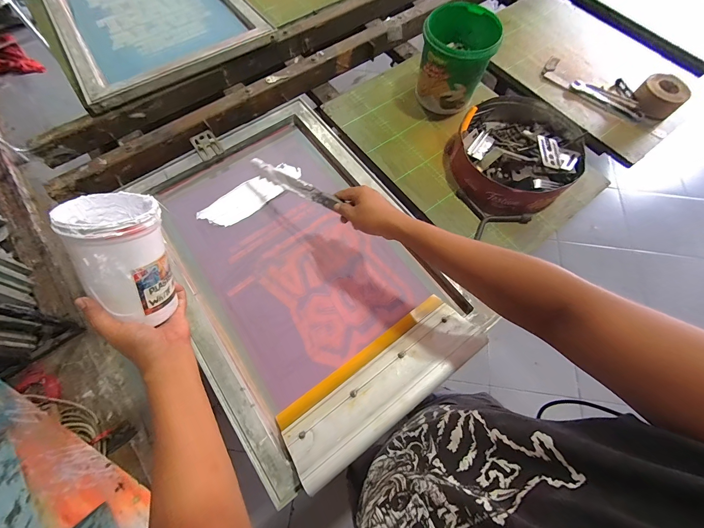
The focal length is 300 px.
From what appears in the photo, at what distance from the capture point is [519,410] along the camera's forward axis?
4.438ft

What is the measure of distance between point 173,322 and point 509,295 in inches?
16.85

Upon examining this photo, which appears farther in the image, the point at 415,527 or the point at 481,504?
the point at 415,527

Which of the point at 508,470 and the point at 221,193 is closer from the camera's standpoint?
the point at 508,470

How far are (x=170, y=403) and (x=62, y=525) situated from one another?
87.2 centimetres

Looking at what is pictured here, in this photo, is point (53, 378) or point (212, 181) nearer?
point (212, 181)

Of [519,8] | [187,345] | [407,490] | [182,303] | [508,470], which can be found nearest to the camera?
[508,470]

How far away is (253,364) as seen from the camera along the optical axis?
1.748 feet

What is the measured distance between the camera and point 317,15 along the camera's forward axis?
0.844m

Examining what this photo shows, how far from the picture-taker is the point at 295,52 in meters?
0.852

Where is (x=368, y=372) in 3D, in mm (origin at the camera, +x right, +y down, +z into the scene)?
(27, 180, 499)

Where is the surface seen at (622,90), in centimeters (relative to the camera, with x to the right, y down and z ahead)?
(70.4, -45.0, 78.3)

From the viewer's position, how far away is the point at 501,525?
20.7 cm

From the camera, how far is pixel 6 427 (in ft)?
2.699

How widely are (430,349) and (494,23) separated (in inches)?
27.39

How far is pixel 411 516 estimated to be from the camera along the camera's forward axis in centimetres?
28.6

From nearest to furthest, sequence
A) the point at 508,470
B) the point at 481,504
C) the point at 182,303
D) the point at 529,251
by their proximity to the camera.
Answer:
the point at 481,504 → the point at 508,470 → the point at 182,303 → the point at 529,251

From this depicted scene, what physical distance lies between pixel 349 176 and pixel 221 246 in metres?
0.310

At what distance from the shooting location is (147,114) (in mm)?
747

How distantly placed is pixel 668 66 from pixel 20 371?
8.374 ft

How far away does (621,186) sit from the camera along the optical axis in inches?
77.57

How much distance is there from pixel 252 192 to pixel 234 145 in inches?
5.00

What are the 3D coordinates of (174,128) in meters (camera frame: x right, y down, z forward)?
(-0.400, -0.304, 0.678)
